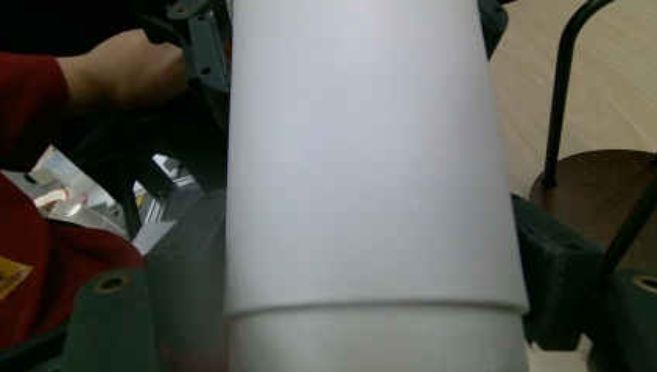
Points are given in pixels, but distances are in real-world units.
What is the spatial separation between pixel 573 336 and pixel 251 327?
64 millimetres

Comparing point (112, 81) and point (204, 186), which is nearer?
point (112, 81)

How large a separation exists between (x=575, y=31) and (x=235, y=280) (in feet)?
0.608

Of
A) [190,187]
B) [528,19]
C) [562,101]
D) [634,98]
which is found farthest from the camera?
[190,187]

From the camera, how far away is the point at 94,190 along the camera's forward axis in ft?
5.726

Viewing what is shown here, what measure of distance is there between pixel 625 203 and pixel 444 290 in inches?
8.74

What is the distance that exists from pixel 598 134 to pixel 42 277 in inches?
18.28

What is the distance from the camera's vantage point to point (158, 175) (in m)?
1.562

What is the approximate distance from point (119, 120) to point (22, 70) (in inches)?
3.77

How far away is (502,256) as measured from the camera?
0.198 ft

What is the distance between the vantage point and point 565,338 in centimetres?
6.8

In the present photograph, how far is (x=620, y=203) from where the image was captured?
0.205m

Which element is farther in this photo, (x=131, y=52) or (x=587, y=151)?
(x=131, y=52)

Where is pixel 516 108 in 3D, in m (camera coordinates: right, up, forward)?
(0.169, 0.070, 0.303)

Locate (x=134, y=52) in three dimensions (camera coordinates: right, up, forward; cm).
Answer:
(-19.9, 13.8, 34.6)

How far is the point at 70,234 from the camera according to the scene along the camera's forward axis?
37.8 cm

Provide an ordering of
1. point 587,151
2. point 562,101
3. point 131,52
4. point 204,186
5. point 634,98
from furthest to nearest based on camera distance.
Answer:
point 204,186
point 131,52
point 634,98
point 587,151
point 562,101

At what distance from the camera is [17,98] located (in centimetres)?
34.3

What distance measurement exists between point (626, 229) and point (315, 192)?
0.170 m

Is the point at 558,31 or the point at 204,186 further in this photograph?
the point at 204,186

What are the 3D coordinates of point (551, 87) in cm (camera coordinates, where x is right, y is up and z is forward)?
(20.3, 8.9, 30.6)

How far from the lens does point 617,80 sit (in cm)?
28.7

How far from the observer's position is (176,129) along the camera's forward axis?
41.0 centimetres
